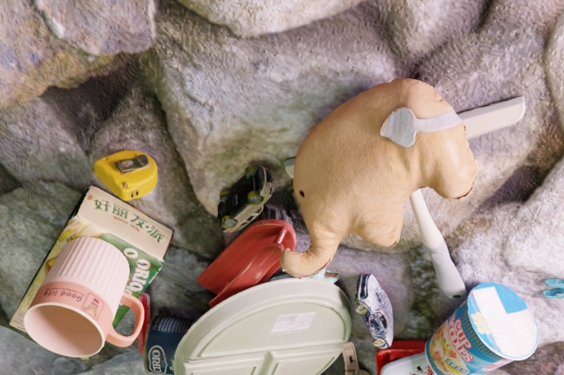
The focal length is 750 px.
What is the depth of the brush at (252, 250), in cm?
84.9
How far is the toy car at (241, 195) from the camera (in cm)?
80.3
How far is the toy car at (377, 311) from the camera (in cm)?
89.5
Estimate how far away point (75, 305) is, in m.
0.766
